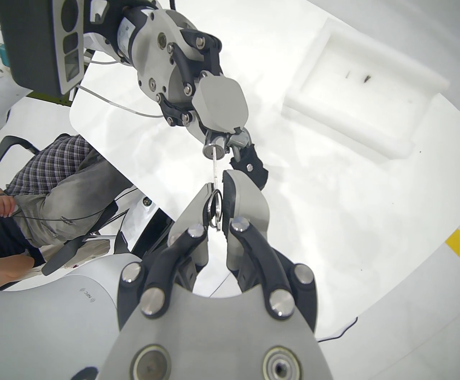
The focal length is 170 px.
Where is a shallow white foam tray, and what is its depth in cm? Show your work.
Pixel: (352, 83)
Edges: (344, 134), (388, 47)
Size in the image = √((388 - 344)² + (134 - 47)²) = 97 px
True size ≈ 17.0 cm
Depth = focal length · true size / size in the image = 170 · 17.0 / 97 = 29.8 cm
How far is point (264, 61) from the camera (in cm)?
37.5
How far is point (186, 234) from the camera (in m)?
0.09
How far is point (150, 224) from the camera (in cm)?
82.3
